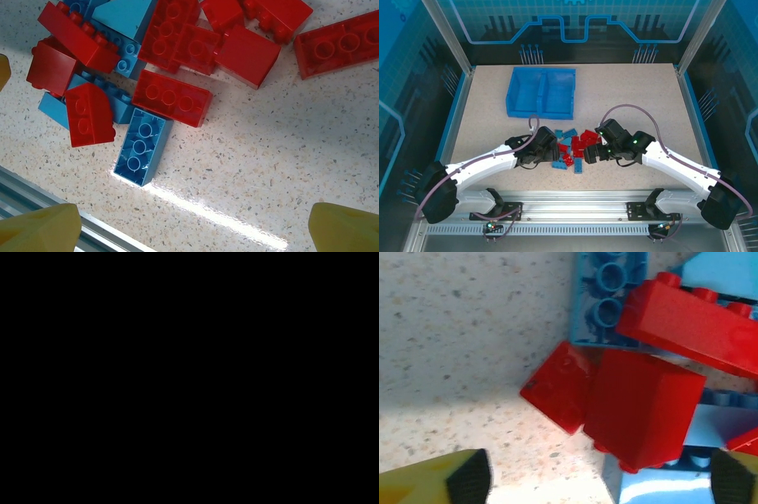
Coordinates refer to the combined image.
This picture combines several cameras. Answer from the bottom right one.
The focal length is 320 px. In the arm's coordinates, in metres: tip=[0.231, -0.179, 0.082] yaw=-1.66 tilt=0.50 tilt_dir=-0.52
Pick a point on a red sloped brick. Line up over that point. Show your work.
Red sloped brick: at (642, 407)
Going straight down, the gripper lands at: (575, 424)
Offset right in the image ≈ 0.021 m
Offset up in the image ≈ 0.012 m
Image right, in the arm's axes = (cos(yaw), sin(yaw)) = (cos(-1.66), sin(-1.66)) = (-0.089, -0.996)
Image up, in the arm's axes = (-sin(yaw), cos(yaw)) = (0.996, -0.089)
Move = offset right × image right + offset up × image up = 0.021 × (-0.089, -0.996) + 0.012 × (0.996, -0.089) = (0.010, -0.022) m
New position = tip + move = (0.231, -0.179) + (0.010, -0.022) = (0.241, -0.201) m
Length of the move = √(0.010² + (-0.022)²) = 0.024 m
Lined up before the move (within 0.02 m)? 0.024 ≥ 0.02, so no
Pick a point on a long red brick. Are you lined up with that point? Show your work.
Long red brick: at (706, 330)
Going straight down, the gripper lands at: (575, 424)
Offset right in the image ≈ 0.044 m
Offset up in the image ≈ 0.041 m
Image right, in the arm's axes = (cos(yaw), sin(yaw)) = (cos(-1.66), sin(-1.66)) = (-0.089, -0.996)
Image up, in the arm's axes = (-sin(yaw), cos(yaw)) = (0.996, -0.089)
Move = offset right × image right + offset up × image up = 0.044 × (-0.089, -0.996) + 0.041 × (0.996, -0.089) = (0.037, -0.047) m
New position = tip + move = (0.231, -0.179) + (0.037, -0.047) = (0.268, -0.226) m
Length of the move = √(0.037² + (-0.047)²) = 0.060 m
Lined up (within 0.02 m)? 0.060 ≥ 0.02, so no
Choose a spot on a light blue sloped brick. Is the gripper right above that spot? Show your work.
Light blue sloped brick: at (740, 263)
Going straight down, the gripper lands at: (575, 424)
Offset right in the image ≈ 0.074 m
Offset up in the image ≈ 0.072 m
Image right, in the arm's axes = (cos(yaw), sin(yaw)) = (cos(-1.66), sin(-1.66)) = (-0.089, -0.996)
Image up, in the arm's axes = (-sin(yaw), cos(yaw)) = (0.996, -0.089)
Move = offset right × image right + offset up × image up = 0.074 × (-0.089, -0.996) + 0.072 × (0.996, -0.089) = (0.065, -0.080) m
New position = tip + move = (0.231, -0.179) + (0.065, -0.080) = (0.296, -0.259) m
Length of the move = √(0.065² + (-0.080)²) = 0.103 m
Lined up (within 0.02 m)? 0.103 ≥ 0.02, so no
